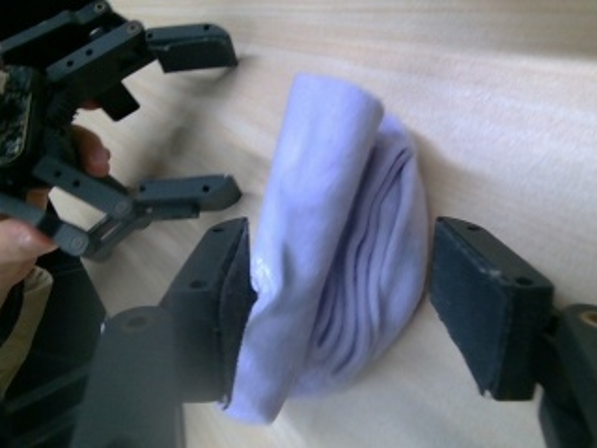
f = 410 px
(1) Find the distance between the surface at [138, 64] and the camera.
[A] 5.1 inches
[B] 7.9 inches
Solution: [B]
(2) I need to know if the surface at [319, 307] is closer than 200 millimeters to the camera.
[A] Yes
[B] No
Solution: [A]
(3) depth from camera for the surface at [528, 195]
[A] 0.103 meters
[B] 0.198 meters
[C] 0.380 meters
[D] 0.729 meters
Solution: [A]
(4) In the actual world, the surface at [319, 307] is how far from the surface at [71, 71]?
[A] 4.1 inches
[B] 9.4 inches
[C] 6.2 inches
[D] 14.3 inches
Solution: [C]
